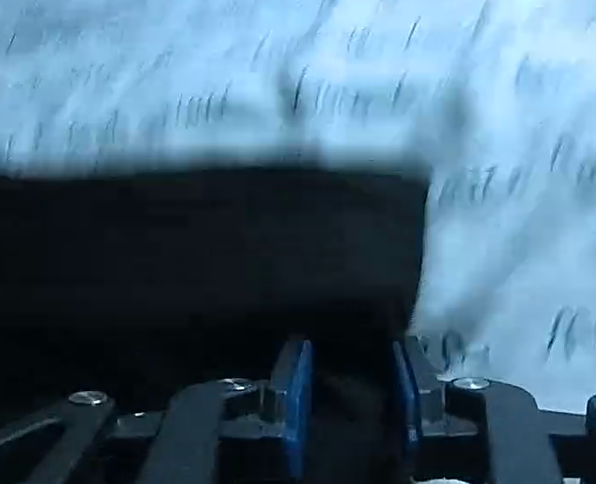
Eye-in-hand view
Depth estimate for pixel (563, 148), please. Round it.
8 inches.
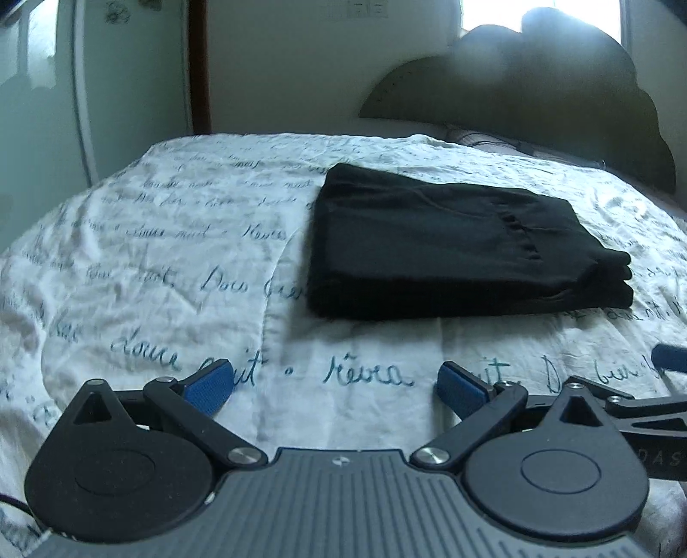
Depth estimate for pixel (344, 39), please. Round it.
41 inches.
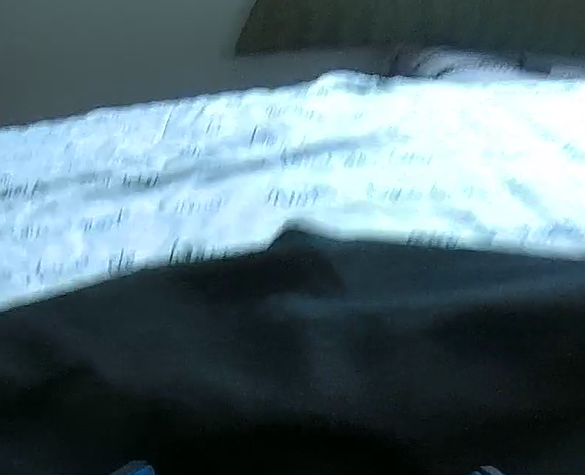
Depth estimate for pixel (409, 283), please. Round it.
8 inches.
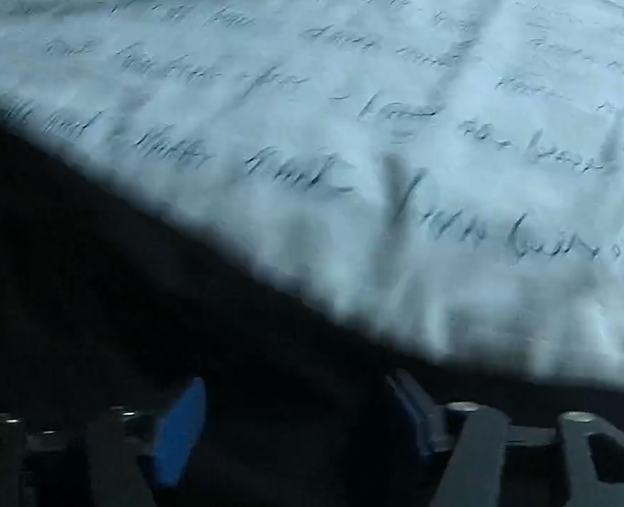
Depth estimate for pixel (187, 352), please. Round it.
6 inches.
